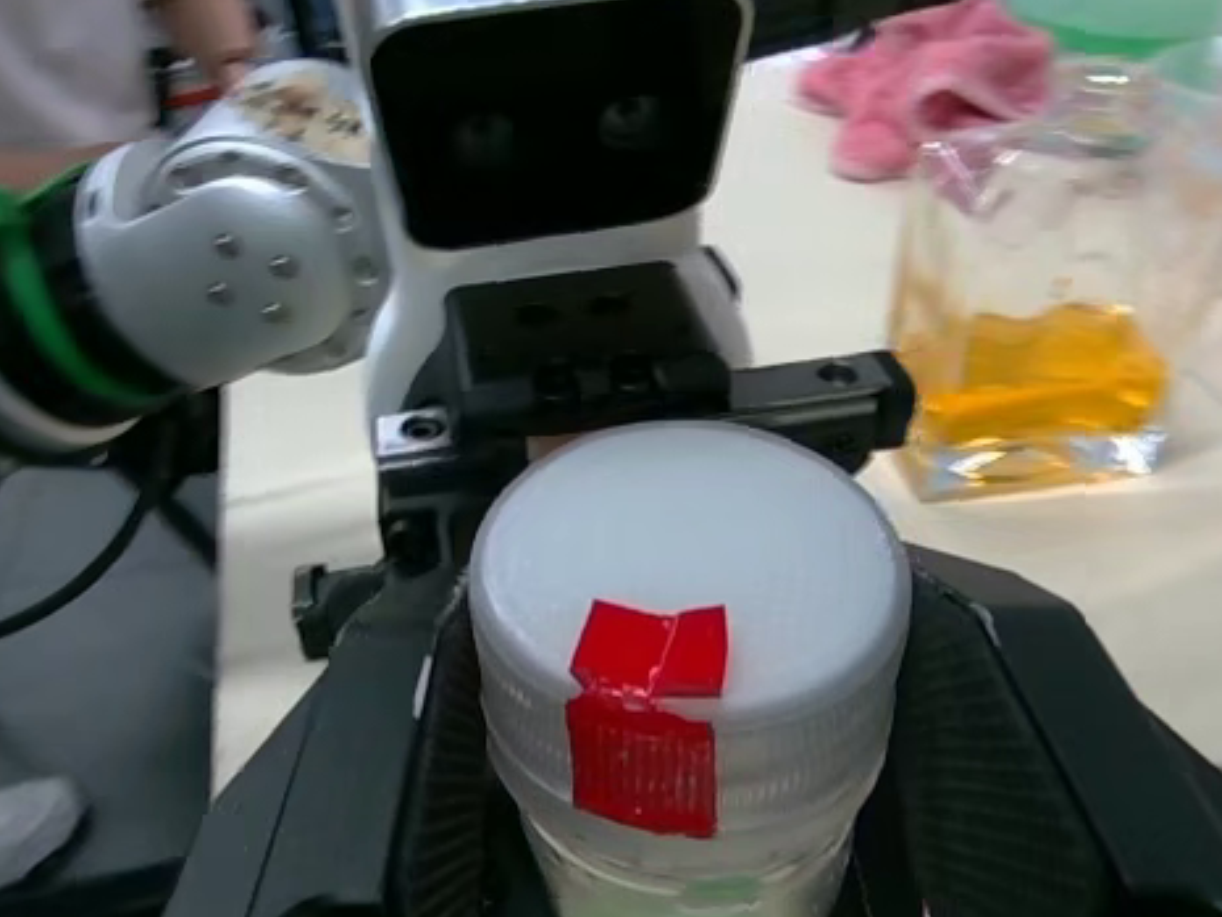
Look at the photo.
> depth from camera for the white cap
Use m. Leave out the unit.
0.087
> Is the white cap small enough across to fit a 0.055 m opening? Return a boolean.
true
